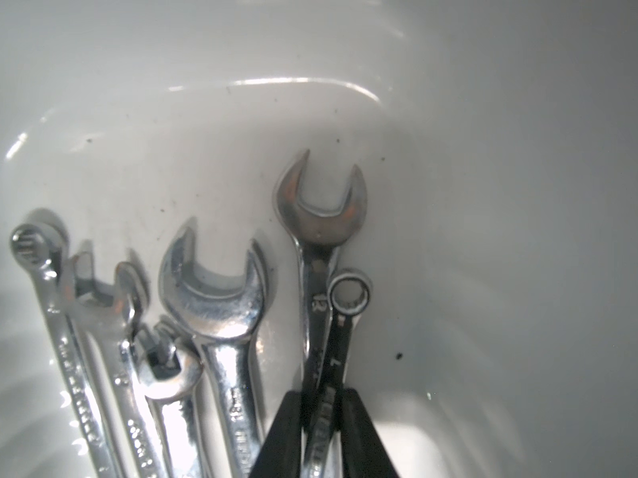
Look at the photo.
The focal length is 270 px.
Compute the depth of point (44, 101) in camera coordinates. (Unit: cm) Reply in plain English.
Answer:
Approximately 7.9 cm.
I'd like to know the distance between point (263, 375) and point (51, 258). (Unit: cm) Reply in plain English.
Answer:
Roughly 8.0 cm in a straight line.
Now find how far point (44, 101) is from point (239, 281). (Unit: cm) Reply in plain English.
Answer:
It's about 7.6 cm.
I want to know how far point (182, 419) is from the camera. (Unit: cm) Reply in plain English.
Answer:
That's 9.7 cm.
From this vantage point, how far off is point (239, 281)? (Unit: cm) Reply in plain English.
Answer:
Maybe 8.9 cm.
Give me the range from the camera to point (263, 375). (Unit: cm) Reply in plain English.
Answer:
Its depth is about 9.7 cm.
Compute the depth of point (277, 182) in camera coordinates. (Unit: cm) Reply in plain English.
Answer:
Somewhere near 8.2 cm.
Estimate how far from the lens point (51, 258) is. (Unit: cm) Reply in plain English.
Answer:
8.7 cm from the camera.
